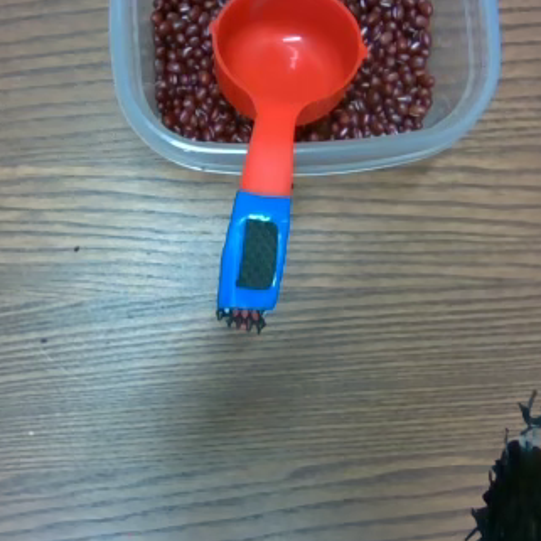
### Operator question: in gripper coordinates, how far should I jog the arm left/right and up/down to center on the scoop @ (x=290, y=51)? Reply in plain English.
Go 2.7 cm to the right and 5.7 cm up.

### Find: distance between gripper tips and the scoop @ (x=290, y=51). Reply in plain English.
Around 21.7 cm to the scoop @ (x=290, y=51).

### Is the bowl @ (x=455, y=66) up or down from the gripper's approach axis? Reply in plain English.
For pointing at the bowl @ (x=455, y=66), the required vertical shift in the gripper's frame is up.

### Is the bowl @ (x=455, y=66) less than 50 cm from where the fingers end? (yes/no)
yes

